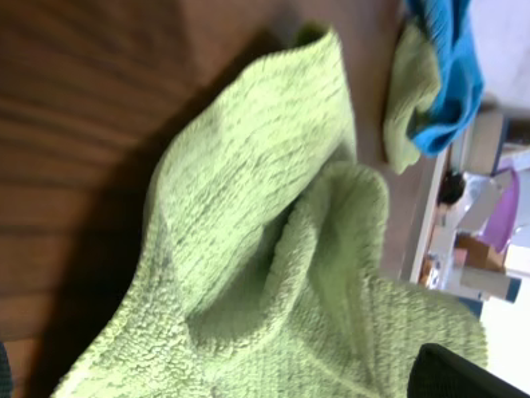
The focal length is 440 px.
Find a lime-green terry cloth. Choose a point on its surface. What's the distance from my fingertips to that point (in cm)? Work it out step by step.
Where the fingertips would meet: pixel (201, 364), depth ≈ 9.5 cm
Lime-green terry cloth: pixel (414, 79), depth ≈ 39.1 cm
Forward = object depth - fingertip depth = 39.1 - 9.5 = 29.6 cm
Right of the fingertips ≈ 18.9 cm
Down from the fingertips ≈ -15.2 cm
Straight-line distance = sqrt(forward^2 + right^2 + down^2) = sqrt(29.6^2 + 18.9^2 + (-15.2)^2) = 38.3 cm
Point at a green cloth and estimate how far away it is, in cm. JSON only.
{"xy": [292, 355], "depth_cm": 22.5}
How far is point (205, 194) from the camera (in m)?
0.161
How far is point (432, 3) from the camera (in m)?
0.362
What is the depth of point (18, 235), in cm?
10.5
